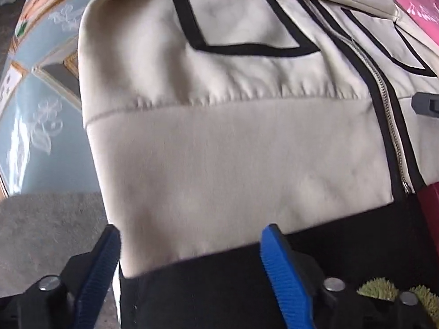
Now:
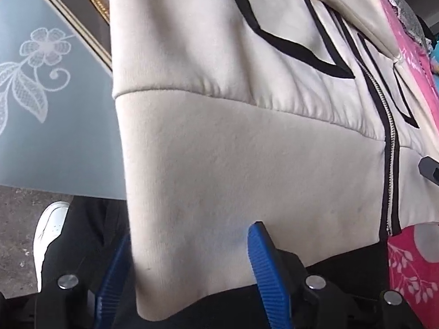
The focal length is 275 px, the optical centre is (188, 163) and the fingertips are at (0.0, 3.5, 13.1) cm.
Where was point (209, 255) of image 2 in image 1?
[171, 225]
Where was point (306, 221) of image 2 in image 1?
[275, 192]
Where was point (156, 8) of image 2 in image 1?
[108, 63]
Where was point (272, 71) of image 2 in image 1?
[209, 74]
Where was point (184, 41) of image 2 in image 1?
[129, 78]
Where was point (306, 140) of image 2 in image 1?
[251, 119]
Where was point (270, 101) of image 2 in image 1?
[206, 98]
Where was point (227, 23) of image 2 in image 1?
[166, 53]
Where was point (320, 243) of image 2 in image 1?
[302, 211]
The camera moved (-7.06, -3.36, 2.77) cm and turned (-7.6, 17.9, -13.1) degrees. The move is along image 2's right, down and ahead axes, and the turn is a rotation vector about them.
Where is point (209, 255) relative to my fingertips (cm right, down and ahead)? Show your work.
Match in image 1: (171, 225)
Lens distortion: small
Without the rotation = (171, 225) rotated by (7.6, -17.9, 13.1) degrees = (71, 175)
Disparity in x = 71 − 209 = -138 px
Pixels from centre = 71 − 188 = -117 px
Depth = (focal length × move right − pixels from centre × move ahead) / disparity = (275 × (-7.06) − (-117) × 2.77) / (-138) = (-1941.5 − (-324.09)) / (-138) = -1617.41 / (-138) = 11.7 cm
Right of the camera ≈ 0.9 cm
Down from the camera ≈ 4.1 cm
Offset = (right, down, depth) − fingertips = (0.9, 4.1, 11.7) − (0.0, 3.5, 13.1) = (0.9, 0.6, -1.4) cm
Between the fingers? yes
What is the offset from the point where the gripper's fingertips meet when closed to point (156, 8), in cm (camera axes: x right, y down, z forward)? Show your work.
Match in image 1: (108, 63)
Lens distortion: large, but it has little effect on this depth
Without the rotation = (108, 63) rotated by (7.6, -17.9, 13.1) degrees = (30, -30)
Disparity in x = 30 − 156 = -126 px
Pixels from centre = 30 − 188 = -158 px
Depth = (focal length × move right − pixels from centre × move ahead) / disparity = (275 × (-7.06) − (-158) × 2.77) / (-126) = (-1941.5 − (-437.66)) / (-126) = -1503.84 / (-126) = 11.9 cm
Right of the camera ≈ -1.6 cm
Down from the camera ≈ -7.6 cm
Offset = (right, down, depth) − fingertips = (-1.6, -7.6, 11.9) − (0.0, 3.5, 13.1) = (-1.6, -11.1, -1.2) cm
Between the fingers? no
